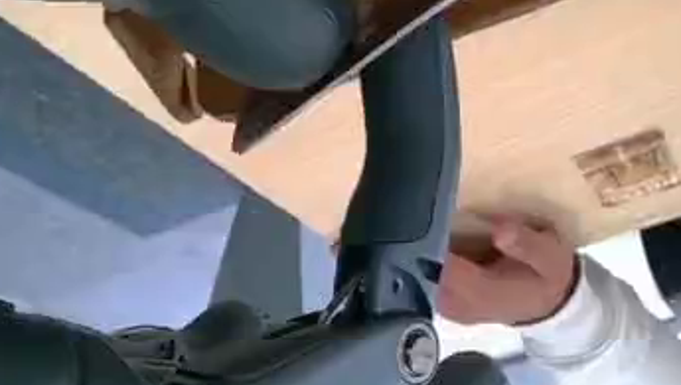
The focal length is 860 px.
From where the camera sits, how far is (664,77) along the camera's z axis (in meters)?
0.45

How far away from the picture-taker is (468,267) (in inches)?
21.85

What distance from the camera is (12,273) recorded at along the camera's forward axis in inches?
88.12

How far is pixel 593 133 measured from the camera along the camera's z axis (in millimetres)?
495

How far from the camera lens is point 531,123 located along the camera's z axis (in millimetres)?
478

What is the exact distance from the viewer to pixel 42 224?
2.04 m

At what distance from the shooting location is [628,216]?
1.967 feet

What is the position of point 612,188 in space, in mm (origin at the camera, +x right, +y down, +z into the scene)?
(179, -3, 558)

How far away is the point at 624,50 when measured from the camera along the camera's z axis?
422 mm

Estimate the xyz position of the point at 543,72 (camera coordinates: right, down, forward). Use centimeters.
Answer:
(10.4, -6.2, 43.3)

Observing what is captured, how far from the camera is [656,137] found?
0.51 meters
